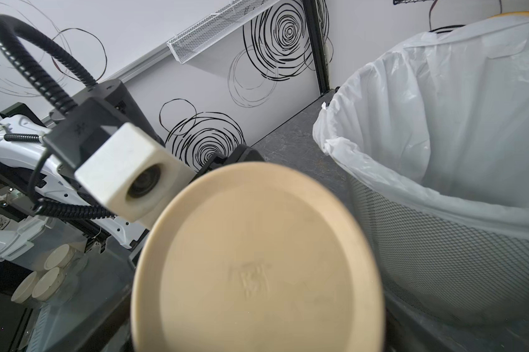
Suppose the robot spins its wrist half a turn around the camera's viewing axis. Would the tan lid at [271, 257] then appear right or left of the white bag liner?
right
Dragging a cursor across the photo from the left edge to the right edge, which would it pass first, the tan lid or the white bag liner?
the tan lid
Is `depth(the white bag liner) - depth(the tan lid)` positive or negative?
positive
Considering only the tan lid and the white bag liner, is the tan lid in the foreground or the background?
the foreground
